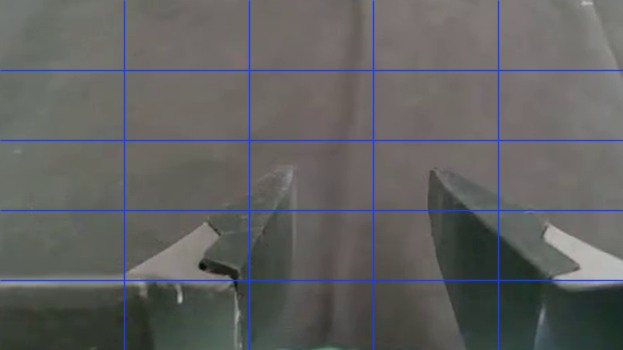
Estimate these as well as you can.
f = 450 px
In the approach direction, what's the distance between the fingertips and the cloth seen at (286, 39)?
72 mm

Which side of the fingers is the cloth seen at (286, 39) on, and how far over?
left 23 mm

